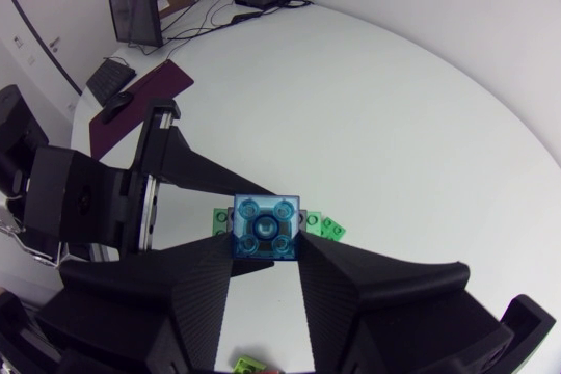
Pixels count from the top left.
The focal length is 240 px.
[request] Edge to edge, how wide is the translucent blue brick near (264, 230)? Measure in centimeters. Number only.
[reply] 3.0
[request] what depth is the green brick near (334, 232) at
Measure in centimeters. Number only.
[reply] 28.1
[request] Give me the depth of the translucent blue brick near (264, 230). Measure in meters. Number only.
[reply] 0.107
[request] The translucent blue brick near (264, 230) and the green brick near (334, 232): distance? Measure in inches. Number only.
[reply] 7.8
